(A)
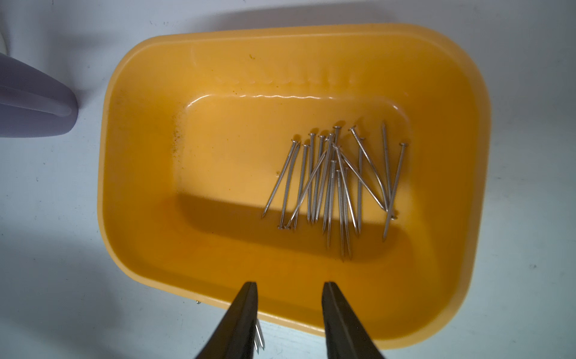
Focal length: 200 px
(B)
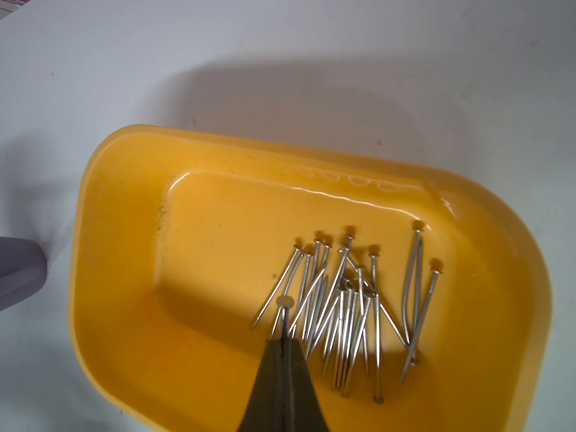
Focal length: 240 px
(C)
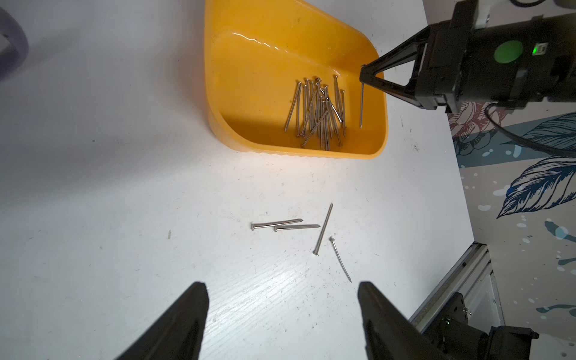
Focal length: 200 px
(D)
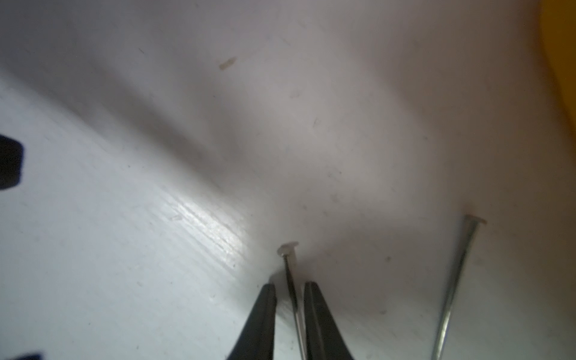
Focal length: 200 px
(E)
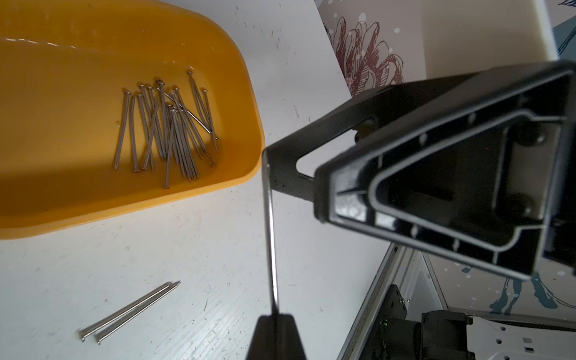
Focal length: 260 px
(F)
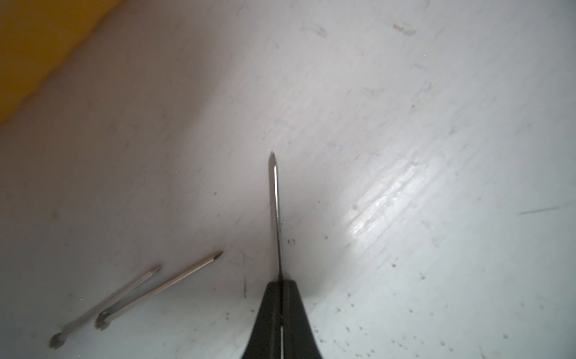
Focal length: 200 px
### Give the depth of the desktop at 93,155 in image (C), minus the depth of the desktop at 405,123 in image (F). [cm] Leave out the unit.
10.6

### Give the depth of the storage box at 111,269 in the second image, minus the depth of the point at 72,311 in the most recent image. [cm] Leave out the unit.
8.6

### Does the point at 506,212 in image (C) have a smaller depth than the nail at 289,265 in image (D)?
nope

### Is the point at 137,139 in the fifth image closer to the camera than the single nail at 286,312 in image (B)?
nope

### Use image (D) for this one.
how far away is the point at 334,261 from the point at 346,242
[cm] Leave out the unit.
0.8

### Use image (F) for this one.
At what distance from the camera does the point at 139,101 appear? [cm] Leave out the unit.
7.2

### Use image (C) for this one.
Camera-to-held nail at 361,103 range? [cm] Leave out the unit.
30.2

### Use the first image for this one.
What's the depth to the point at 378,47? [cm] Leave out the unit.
12.0

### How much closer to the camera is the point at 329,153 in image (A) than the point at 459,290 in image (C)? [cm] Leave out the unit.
30.8

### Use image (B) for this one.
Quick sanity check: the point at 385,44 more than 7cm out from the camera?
yep

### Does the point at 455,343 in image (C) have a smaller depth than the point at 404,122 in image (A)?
nope

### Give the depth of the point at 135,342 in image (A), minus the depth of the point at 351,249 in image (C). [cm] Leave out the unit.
-9.4

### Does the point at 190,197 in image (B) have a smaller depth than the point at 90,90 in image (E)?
yep

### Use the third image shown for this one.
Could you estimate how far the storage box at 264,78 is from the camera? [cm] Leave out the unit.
26.6

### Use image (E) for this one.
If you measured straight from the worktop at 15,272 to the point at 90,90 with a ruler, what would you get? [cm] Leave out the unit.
14.8

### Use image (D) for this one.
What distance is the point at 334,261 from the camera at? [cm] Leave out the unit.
7.3

